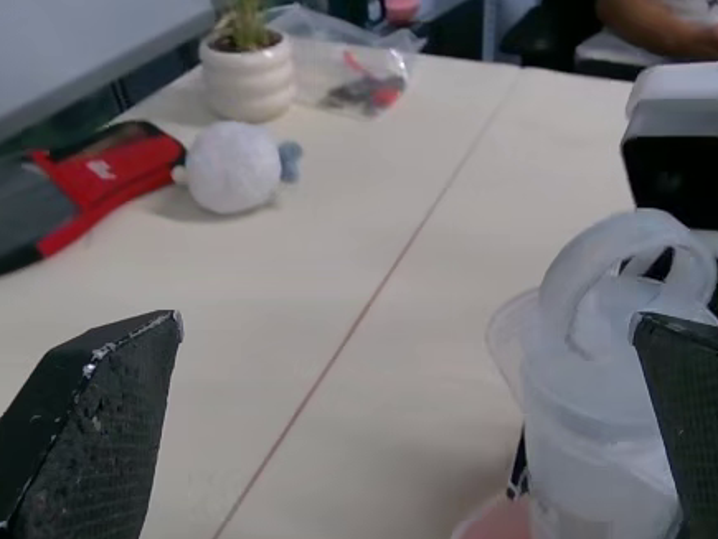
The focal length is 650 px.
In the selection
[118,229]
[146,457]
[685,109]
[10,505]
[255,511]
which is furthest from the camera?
[118,229]

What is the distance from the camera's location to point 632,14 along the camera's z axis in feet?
3.933

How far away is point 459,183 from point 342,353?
0.238 m

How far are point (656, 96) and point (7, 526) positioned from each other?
0.614ft

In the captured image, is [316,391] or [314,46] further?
[314,46]

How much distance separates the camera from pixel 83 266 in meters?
0.509

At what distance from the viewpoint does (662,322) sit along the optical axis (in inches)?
3.79

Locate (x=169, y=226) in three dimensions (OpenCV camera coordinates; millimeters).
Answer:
(-160, -36, 547)

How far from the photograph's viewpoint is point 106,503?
2.80 inches

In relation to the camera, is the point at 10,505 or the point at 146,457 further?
the point at 146,457

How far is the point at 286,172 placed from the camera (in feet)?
1.820

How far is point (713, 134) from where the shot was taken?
17.0cm

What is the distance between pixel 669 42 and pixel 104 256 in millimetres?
1060

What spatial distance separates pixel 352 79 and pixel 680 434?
697 mm

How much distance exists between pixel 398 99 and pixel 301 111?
0.363 feet

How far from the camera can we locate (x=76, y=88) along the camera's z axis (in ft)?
2.912

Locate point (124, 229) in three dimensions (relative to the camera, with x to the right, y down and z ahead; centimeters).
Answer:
(-19.8, -3.3, 54.6)

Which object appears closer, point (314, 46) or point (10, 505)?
point (10, 505)

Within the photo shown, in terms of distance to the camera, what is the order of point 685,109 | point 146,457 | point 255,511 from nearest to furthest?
1. point 146,457
2. point 685,109
3. point 255,511

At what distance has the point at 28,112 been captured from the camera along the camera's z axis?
32.63 inches

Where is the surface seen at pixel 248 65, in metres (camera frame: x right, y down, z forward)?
(-0.112, -0.206, 0.657)

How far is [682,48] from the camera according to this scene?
1147mm

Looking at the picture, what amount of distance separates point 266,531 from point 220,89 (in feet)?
1.580
